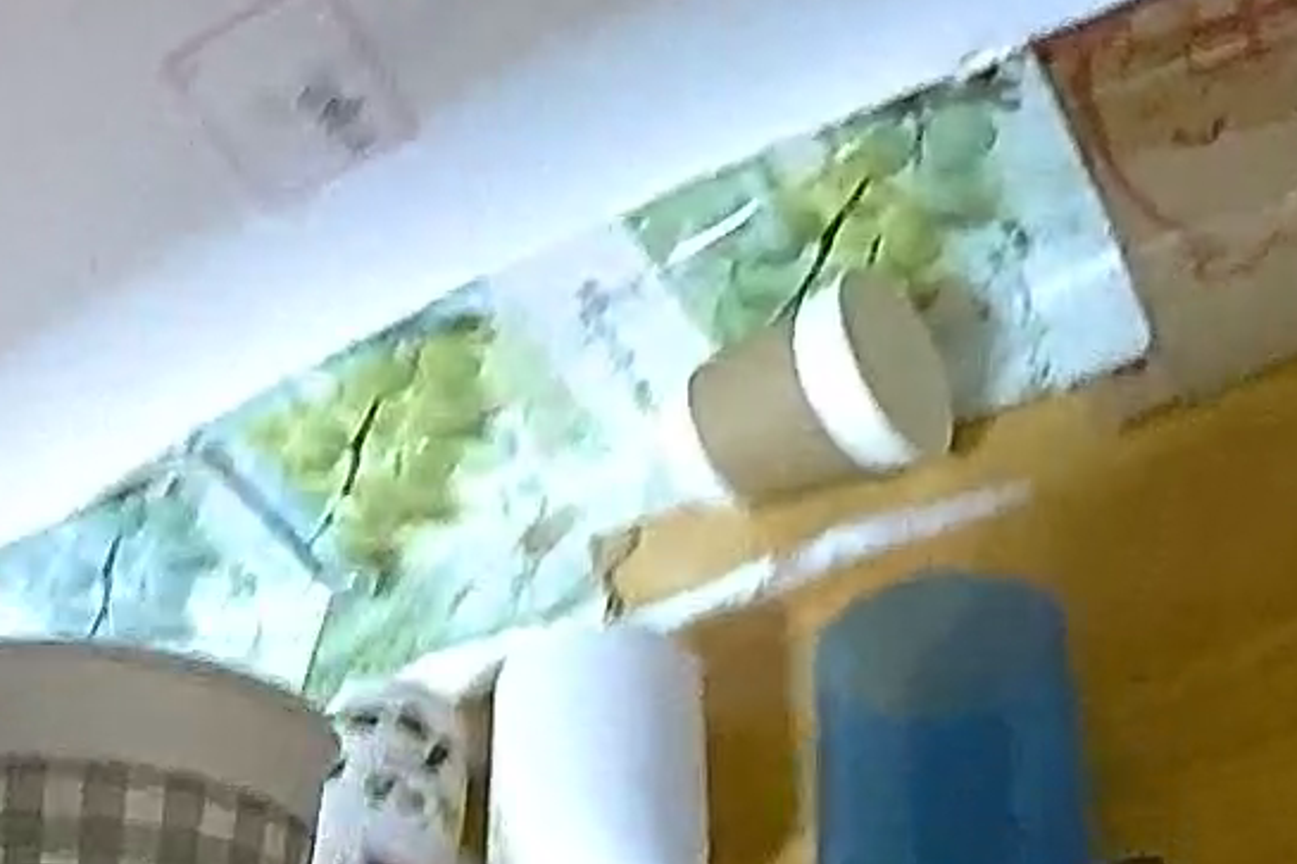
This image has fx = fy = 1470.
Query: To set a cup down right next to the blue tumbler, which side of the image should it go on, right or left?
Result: right
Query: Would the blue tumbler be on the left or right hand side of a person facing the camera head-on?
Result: left
